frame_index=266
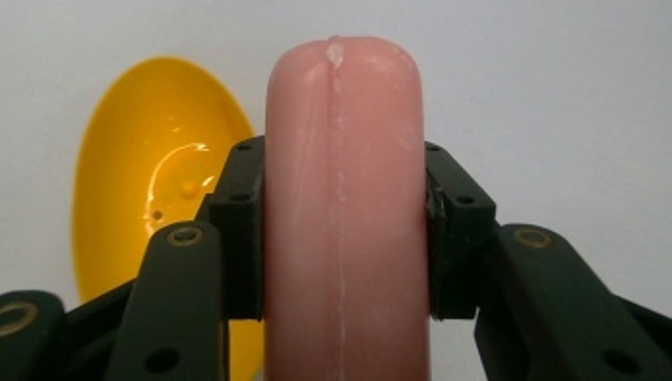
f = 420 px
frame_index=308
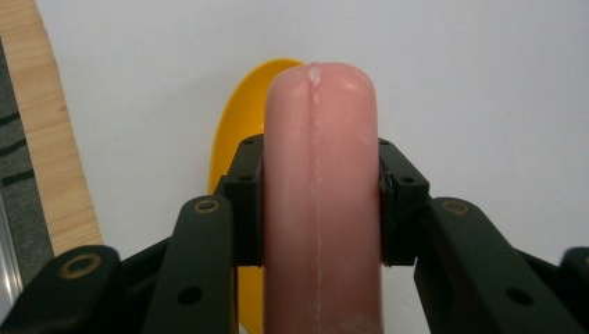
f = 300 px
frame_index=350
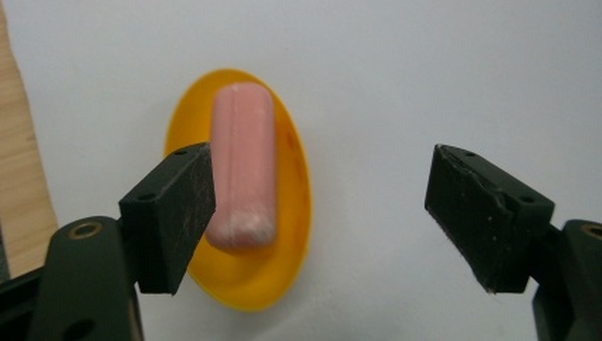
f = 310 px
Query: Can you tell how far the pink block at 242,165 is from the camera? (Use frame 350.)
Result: approx. 6.2 inches
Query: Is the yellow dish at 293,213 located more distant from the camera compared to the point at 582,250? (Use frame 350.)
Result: yes
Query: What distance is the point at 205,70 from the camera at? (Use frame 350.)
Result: approx. 9.5 inches
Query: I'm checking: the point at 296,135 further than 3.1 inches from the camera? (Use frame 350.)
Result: yes
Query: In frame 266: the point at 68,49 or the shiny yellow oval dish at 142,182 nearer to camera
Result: the shiny yellow oval dish at 142,182
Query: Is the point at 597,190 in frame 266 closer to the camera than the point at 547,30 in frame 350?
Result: yes
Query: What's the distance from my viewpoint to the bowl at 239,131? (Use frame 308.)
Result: approx. 5.5 inches
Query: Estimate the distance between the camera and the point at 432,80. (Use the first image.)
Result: approx. 8.9 inches
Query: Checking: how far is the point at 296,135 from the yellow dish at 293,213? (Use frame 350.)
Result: approx. 1.7 inches
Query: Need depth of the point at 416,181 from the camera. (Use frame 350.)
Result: approx. 8.6 inches
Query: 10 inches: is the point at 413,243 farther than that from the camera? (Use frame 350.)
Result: no
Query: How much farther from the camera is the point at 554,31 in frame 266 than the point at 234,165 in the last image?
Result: 3.2 inches
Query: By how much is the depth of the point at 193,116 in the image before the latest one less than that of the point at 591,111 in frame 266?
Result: 1.6 inches
